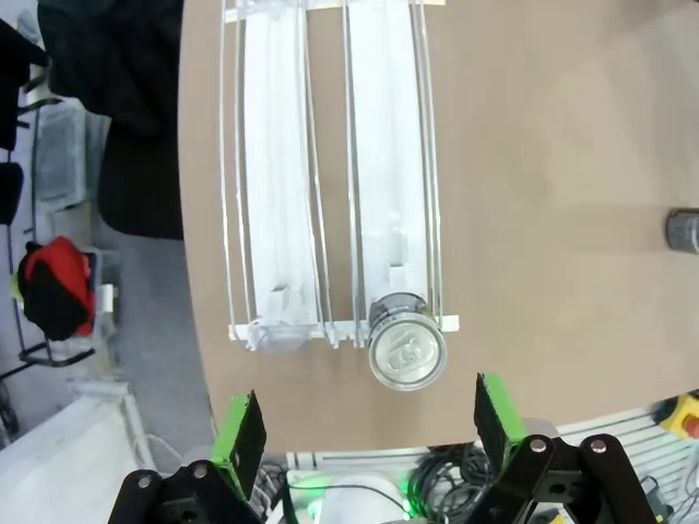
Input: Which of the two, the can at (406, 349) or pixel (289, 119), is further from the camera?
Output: pixel (289, 119)
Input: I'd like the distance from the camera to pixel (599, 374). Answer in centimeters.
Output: 41.6 centimetres
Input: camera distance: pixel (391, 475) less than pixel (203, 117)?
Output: no
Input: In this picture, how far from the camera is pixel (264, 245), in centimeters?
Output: 41.1 centimetres
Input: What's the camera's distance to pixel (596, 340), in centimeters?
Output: 41.0 centimetres
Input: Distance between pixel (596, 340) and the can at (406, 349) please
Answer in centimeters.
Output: 29.6 centimetres
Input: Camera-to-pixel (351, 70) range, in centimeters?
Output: 37.8 centimetres
